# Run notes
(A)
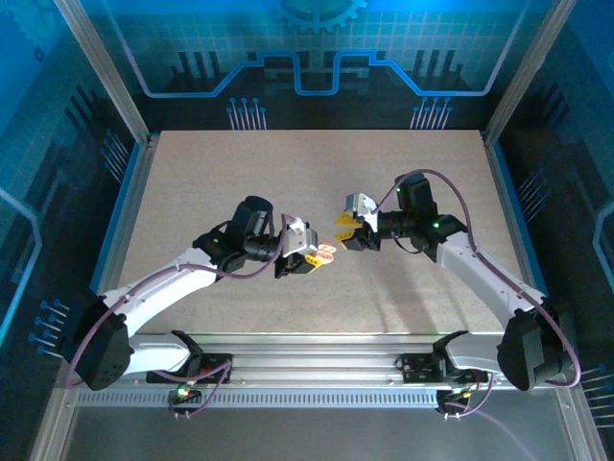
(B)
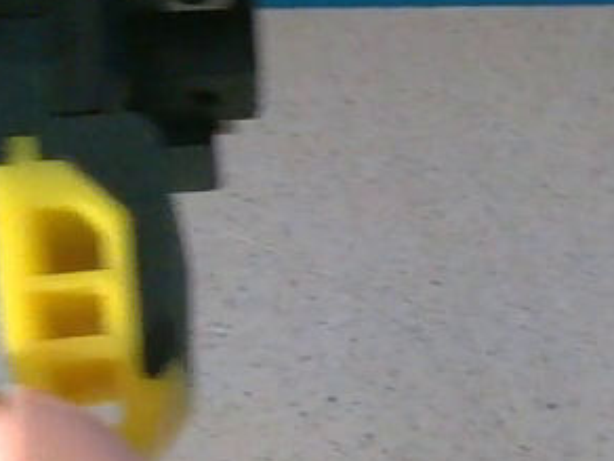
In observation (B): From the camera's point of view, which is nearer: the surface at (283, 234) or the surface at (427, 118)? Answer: The surface at (283, 234).
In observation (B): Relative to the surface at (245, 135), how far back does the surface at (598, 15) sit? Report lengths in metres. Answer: 0.132 metres.
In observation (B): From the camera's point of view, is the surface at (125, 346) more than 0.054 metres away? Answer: Yes.
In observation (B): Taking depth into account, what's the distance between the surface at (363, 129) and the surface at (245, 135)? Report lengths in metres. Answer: 0.077 metres.
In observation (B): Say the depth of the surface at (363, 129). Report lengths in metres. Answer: 0.553 metres.
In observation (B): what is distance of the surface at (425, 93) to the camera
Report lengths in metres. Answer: 0.587 metres.
